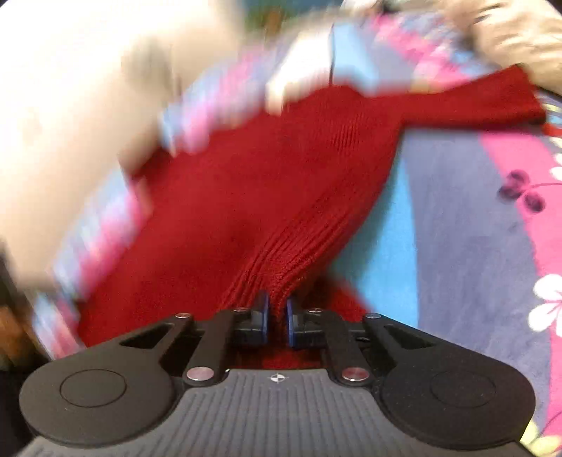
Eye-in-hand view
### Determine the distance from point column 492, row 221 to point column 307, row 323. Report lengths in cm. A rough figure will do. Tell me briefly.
Close to 23 cm.

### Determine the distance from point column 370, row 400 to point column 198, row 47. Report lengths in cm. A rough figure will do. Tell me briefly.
Close to 241 cm.

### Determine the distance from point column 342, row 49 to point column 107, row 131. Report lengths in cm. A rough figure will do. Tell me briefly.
Close to 171 cm.

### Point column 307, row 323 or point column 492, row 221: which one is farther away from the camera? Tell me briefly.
Point column 492, row 221.

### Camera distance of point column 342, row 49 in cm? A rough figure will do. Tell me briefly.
Depth: 78 cm.

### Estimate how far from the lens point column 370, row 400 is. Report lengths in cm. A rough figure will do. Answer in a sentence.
It's roughly 5 cm from the lens.

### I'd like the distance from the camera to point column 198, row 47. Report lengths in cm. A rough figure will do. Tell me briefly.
Roughly 171 cm.

